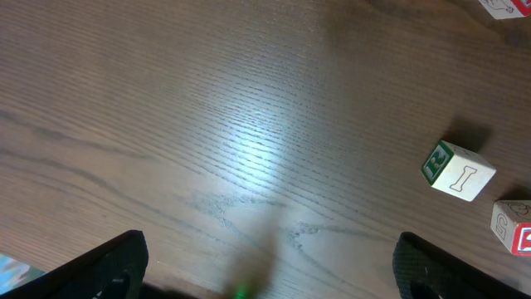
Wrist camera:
(1) If the gripper moves right in the camera's view, relative to the block at (458, 173) is it heading away from it or toward it?
Solution: Toward it
(2) Would lifting the cube at (511, 211) straight up in the picture leave it on the left side of the image?
Solution: No
(3) If this photo were rotated 180 degrees, which side would the block at (458, 173) be on, right or left?
Solution: Left
